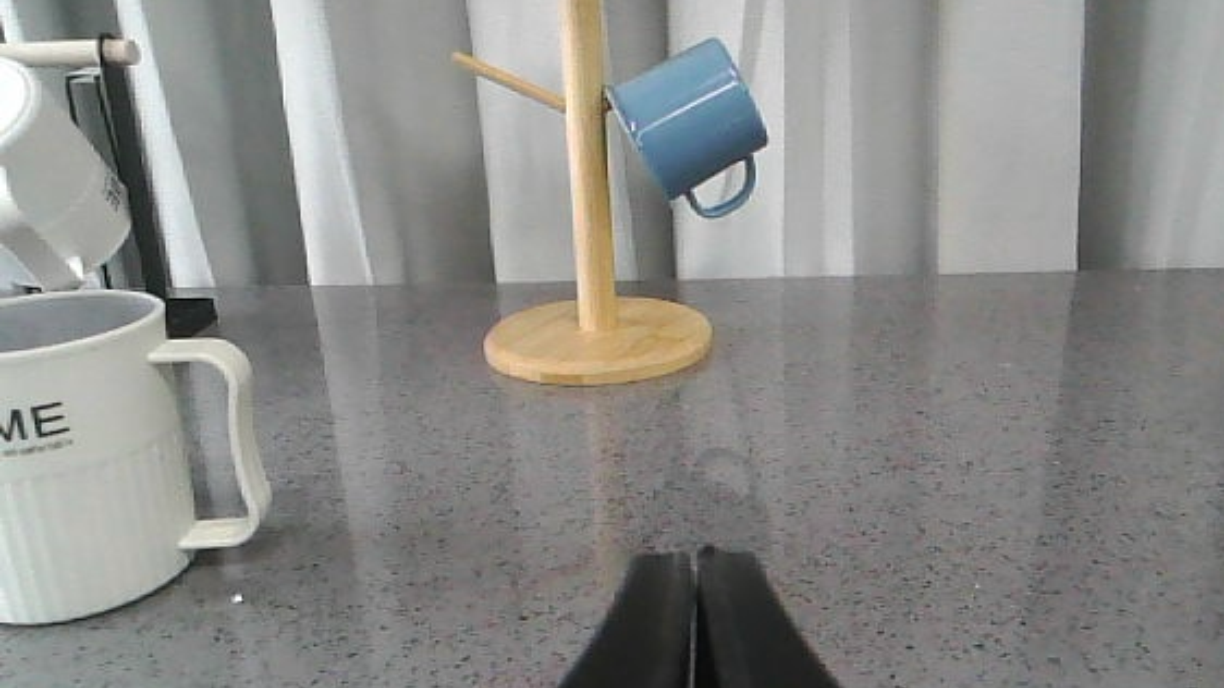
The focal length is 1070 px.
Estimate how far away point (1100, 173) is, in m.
0.741
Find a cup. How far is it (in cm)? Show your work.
Pixel: (99, 527)
Edge pixels: (135, 292), (135, 599)
Size in the image = 599 − 292 = 307 px
Actual size ≈ 11.1 cm
Distance from the camera = focal length × actual size / size in the image = 1070 × 11.1 / 307 = 38.7 cm
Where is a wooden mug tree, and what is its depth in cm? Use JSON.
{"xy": [597, 340], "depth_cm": 60.6}
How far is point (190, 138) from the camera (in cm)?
75.7
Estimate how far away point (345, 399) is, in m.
0.558
